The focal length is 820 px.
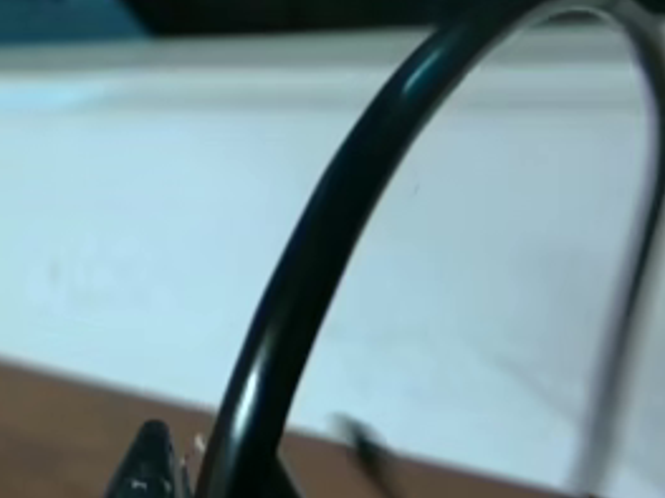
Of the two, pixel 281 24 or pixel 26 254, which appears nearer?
pixel 281 24

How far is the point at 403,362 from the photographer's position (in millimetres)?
652

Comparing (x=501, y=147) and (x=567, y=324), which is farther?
(x=567, y=324)

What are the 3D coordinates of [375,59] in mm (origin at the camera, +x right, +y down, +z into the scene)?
(25, -120, 524)

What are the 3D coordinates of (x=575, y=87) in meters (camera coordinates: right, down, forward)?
(0.128, -0.088, 0.468)

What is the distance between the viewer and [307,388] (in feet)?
2.355

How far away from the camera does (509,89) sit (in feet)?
1.579

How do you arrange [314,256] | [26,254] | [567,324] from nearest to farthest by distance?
[314,256] < [567,324] < [26,254]

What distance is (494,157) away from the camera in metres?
0.505

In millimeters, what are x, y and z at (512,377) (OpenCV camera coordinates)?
(123, 90, 621)

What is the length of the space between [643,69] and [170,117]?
306mm

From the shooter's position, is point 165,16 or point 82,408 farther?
point 82,408

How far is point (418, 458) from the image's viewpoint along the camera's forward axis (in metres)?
0.730

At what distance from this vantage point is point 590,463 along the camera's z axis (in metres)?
0.655

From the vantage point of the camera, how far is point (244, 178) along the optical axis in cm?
59.5

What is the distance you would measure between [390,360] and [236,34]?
0.918 ft

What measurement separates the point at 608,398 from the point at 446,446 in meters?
0.149

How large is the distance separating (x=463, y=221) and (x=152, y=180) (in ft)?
0.793

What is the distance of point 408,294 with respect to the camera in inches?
23.68

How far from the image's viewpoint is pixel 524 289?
22.18 inches

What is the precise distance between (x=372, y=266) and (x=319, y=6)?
192mm

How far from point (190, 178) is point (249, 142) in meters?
0.068

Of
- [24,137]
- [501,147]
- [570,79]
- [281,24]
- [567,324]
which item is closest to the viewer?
[570,79]
